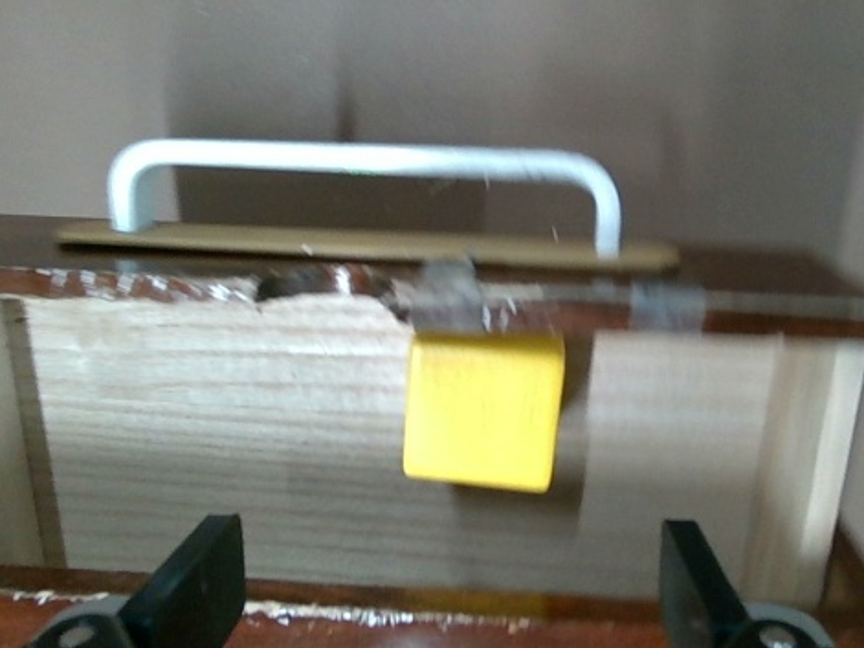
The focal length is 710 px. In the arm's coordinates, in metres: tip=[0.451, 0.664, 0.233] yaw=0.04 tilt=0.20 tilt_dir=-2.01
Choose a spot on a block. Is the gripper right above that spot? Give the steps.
Block: at (485, 410)
Spot straight below the gripper: (488, 404)
Gap right in the picture ≈ -0.001 m
Gap up in the picture ≈ -0.003 m
Picture right, in the arm's axes = (cos(yaw), sin(yaw)) = (cos(0.04), sin(0.04)) = (0.999, 0.040)
Picture up, in the arm's axes = (-sin(yaw), cos(yaw)) = (-0.040, 0.999)
Move = gap right × picture right + gap up × picture up = -0.001 × (0.999, 0.040) + (-0.003) × (-0.040, 0.999) = (-0.001, -0.003) m
Target = tip + move = (0.451, 0.664) + (-0.001, -0.003) = (0.450, 0.661) m
Distance to move = √((-0.001)² + (-0.003)²) = 0.003 m
Lined up (within 0.02 m)? 0.003 < 0.02, so yes
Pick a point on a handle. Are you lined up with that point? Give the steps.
Handle: at (364, 164)
Spot straight below the gripper: (488, 404)
Gap right in the picture ≈ -0.038 m
Gap up in the picture ≈ 0.075 m
Picture right, in the arm's axes = (cos(yaw), sin(yaw)) = (cos(0.04), sin(0.04)) = (0.999, 0.040)
Picture up, in the arm's axes = (-sin(yaw), cos(yaw)) = (-0.040, 0.999)
Move = gap right × picture right + gap up × picture up = -0.038 × (0.999, 0.040) + 0.075 × (-0.040, 0.999) = (-0.041, 0.073) m
Target = tip + move = (0.451, 0.664) + (-0.041, 0.073) = (0.410, 0.737) m
Distance to move = √((-0.041)² + 0.073²) = 0.084 m
Lined up (within 0.02 m)? 0.084 ≥ 0.02, so no
